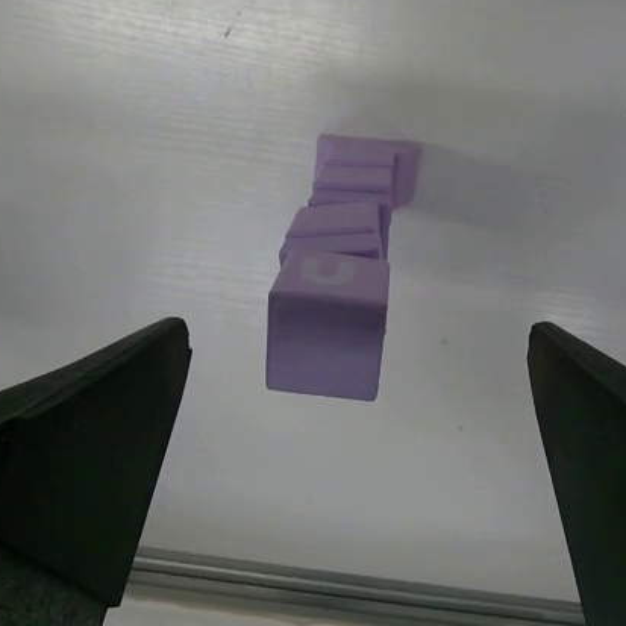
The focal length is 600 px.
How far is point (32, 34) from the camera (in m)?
0.292
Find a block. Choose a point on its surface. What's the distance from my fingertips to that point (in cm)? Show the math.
Where the fingertips would meet: pixel (355, 334), depth ≈ 14.9 cm
Block: pixel (329, 299), depth ≈ 15.1 cm
Forward = object depth − fingertip depth = 15.1 − 14.9 = 0.2 cm
Right of the fingertips ≈ -0.7 cm
Down from the fingertips ≈ -0.9 cm
Straight-line distance = √(forward² + right² + down²) = √(0.2² + (-0.7)² + (-0.9)²) = 1.2 cm
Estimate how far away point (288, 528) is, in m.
0.404
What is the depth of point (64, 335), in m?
0.354
